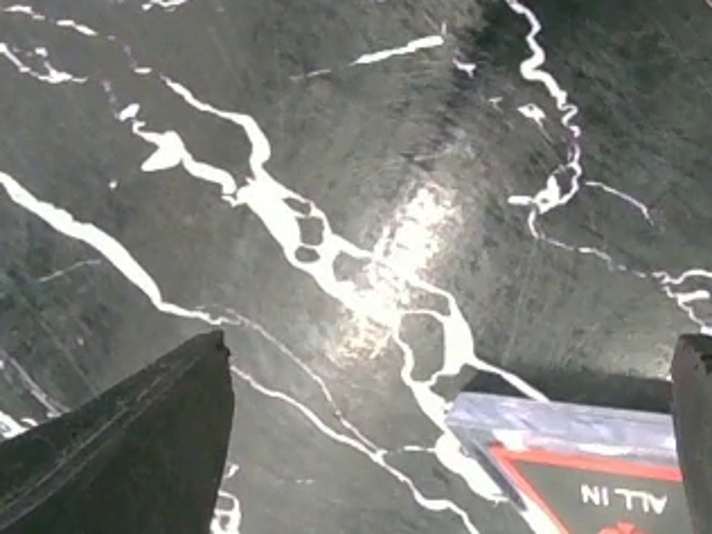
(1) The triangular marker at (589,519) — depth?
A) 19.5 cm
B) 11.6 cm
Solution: A) 19.5 cm
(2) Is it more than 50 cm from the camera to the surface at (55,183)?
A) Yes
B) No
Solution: B) No
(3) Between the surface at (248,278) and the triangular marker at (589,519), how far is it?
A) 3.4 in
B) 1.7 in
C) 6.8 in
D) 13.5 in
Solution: A) 3.4 in
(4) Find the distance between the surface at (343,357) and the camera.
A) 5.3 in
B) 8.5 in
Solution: B) 8.5 in
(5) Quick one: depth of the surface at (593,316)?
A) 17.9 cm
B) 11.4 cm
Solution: A) 17.9 cm
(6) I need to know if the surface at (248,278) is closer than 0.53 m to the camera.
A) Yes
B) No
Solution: A) Yes
